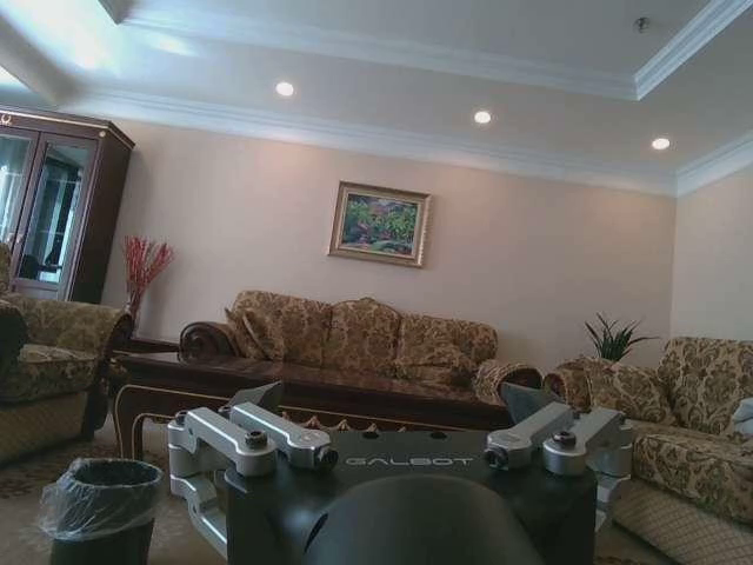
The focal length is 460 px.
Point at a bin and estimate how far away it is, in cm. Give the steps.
Position in the image: (100, 510)
Edge pixels: (40, 511), (155, 511)
Apparent size = 155 − 40 = 115 px
True size ≈ 25.8 cm
Distance = focal length × true size / apparent size = 460 × 25.8 / 115 = 103.2 cm
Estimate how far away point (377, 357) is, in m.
3.47
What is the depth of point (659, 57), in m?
2.84
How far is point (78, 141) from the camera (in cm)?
348.5
